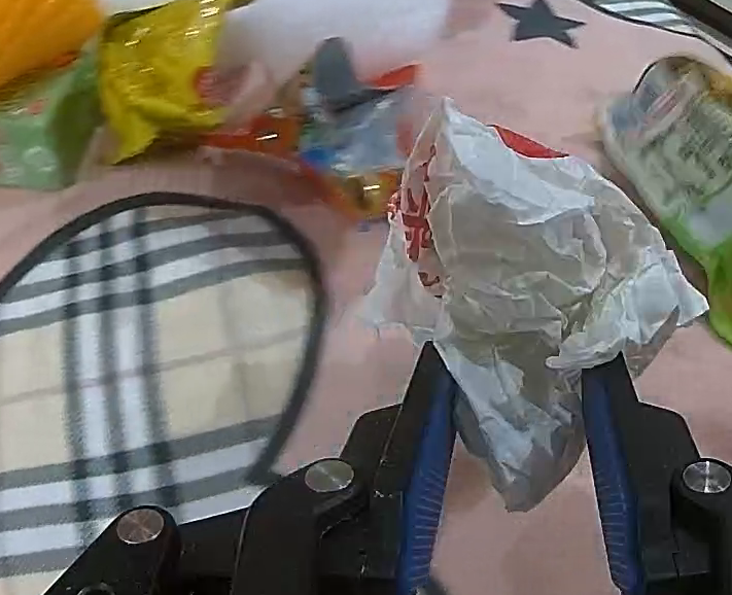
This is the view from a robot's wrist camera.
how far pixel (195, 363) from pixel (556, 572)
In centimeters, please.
It's about 10.8 cm.
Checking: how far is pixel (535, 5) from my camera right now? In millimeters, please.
Roughly 283 mm from the viewpoint.
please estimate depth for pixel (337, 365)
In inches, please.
Around 6.8 in.
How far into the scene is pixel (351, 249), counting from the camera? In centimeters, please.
The camera is 19.7 cm from pixel (351, 249).
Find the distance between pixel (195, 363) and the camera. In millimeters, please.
The depth is 173 mm.
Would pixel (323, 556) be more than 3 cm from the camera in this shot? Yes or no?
yes
